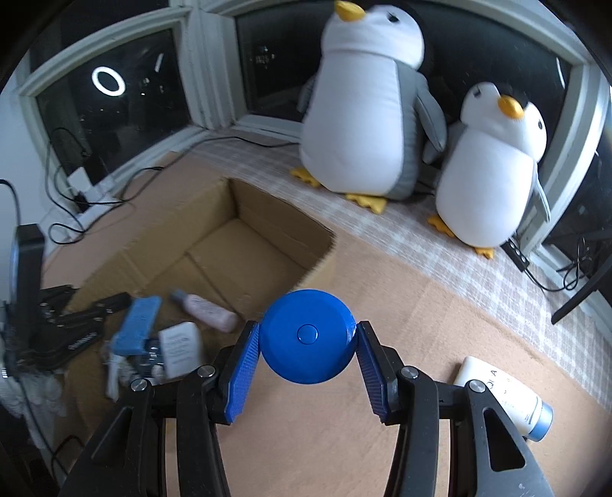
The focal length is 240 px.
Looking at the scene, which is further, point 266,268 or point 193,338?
point 266,268

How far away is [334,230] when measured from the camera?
10.98 inches

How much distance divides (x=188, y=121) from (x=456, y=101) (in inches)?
24.25

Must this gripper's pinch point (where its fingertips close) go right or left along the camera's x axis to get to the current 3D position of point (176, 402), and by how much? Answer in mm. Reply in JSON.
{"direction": "left", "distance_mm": 47}

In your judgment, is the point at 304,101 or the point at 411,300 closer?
the point at 411,300

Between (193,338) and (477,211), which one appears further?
(477,211)

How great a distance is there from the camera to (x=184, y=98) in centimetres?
43.7

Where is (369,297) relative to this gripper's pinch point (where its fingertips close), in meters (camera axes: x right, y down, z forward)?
(0.060, -0.006, 0.095)

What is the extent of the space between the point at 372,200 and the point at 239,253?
7.24 inches

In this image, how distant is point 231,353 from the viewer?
89 mm

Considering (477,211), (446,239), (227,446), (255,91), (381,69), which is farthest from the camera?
(255,91)

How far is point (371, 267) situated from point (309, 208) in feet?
0.390

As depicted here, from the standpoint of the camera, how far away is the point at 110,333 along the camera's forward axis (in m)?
0.195

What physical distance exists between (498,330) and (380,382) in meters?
0.220

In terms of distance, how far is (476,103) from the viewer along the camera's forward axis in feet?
0.510

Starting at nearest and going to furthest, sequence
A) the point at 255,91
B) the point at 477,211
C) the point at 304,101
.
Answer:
the point at 477,211, the point at 304,101, the point at 255,91

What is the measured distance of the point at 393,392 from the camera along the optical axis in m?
0.068

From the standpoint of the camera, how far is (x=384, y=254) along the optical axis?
25.5 cm

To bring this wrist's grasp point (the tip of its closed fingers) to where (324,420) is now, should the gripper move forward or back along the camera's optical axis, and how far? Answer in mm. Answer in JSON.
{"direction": "forward", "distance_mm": 30}

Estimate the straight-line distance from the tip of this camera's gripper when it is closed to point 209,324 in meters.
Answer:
0.110

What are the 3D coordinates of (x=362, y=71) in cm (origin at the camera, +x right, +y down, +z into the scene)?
(5.9, -21.1, 18.7)

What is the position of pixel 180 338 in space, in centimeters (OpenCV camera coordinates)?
(-10.7, 6.2, 17.2)

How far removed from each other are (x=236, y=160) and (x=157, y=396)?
42.6cm

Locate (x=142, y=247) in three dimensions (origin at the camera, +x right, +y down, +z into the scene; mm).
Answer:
(-179, -20, 211)

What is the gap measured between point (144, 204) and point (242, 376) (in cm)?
39.8

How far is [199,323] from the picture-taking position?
0.207 meters

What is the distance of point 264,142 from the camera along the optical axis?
0.440m
